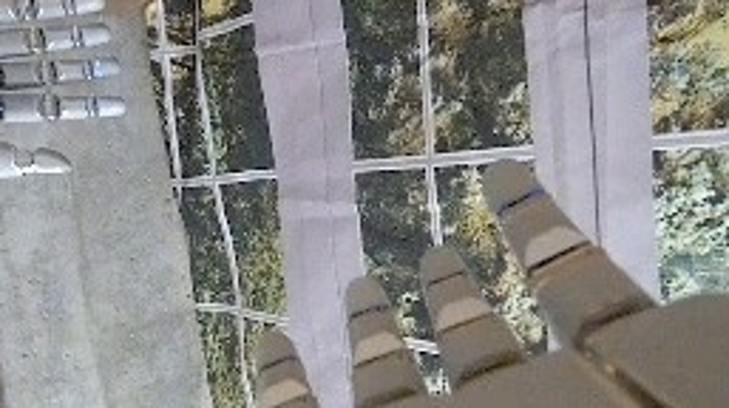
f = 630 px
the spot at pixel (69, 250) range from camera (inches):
36.2
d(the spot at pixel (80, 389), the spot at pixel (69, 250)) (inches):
7.9
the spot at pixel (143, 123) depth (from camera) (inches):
39.4
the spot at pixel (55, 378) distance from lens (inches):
35.3
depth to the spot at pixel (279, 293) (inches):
35.0
